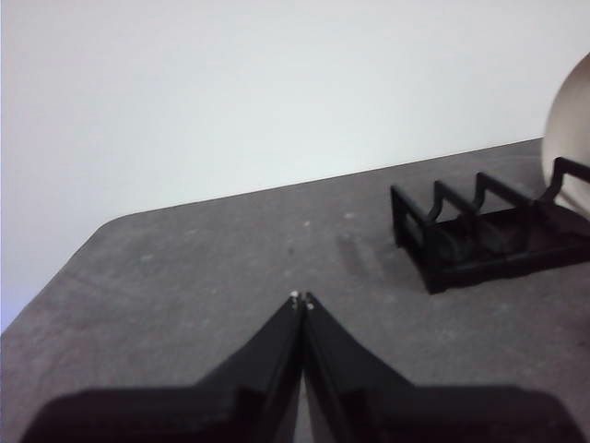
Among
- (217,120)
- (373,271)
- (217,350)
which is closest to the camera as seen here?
(217,350)

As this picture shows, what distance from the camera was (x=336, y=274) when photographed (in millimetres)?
488

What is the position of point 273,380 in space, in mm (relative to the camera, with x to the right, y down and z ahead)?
(-6, 31, 82)

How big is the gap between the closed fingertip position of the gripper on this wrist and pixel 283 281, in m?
0.363

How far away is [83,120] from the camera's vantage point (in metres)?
0.730

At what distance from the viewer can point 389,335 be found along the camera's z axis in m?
0.380

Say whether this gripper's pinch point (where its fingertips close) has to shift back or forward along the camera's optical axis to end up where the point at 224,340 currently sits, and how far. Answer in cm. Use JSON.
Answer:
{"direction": "forward", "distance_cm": 27.9}

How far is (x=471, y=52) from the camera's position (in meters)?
0.762

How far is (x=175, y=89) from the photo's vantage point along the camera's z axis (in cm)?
72.8

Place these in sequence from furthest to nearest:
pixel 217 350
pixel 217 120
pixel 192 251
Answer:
pixel 217 120 → pixel 192 251 → pixel 217 350

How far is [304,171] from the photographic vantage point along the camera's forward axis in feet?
2.661

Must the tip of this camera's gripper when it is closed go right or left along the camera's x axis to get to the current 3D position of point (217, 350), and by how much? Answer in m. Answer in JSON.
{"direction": "left", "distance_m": 0.080}

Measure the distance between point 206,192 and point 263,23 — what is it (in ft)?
1.035

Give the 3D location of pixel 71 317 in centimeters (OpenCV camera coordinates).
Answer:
(-27.4, 11.3, 50.0)

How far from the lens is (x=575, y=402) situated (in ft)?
0.941

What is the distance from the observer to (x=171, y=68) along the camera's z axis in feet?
2.344

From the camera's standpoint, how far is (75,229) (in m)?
0.799

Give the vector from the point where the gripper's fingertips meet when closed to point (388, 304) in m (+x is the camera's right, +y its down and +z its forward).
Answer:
(0.087, 0.056, 0.289)

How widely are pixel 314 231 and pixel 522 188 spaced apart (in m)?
0.312

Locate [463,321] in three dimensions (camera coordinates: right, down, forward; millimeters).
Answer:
(146, 90, 380)

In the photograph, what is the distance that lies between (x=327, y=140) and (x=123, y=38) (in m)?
0.386

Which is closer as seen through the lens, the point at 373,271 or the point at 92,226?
the point at 373,271

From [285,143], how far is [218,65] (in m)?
0.178

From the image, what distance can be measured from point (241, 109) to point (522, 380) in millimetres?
609

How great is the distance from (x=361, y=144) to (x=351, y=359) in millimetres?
746

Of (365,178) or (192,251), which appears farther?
(365,178)

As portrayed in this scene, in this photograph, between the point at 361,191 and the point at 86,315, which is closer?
the point at 86,315
